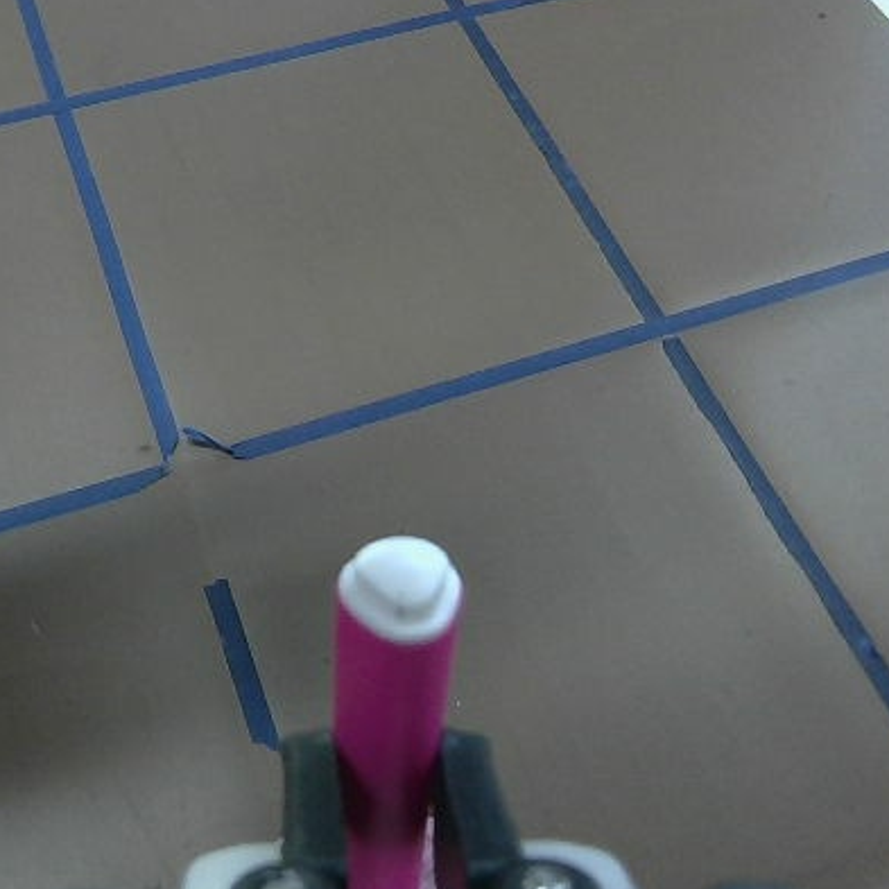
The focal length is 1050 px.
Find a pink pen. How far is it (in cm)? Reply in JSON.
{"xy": [401, 593], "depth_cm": 12.7}
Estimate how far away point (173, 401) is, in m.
0.480
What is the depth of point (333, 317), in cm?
50.5
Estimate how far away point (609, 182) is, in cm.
55.0
